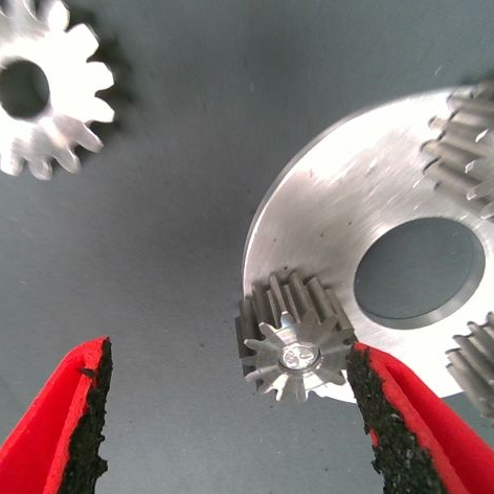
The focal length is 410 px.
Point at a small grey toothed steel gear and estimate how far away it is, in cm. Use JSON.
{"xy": [475, 170], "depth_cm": 11.8}
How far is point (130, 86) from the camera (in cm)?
13.6
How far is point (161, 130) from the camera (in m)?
0.142
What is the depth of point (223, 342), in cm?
18.4
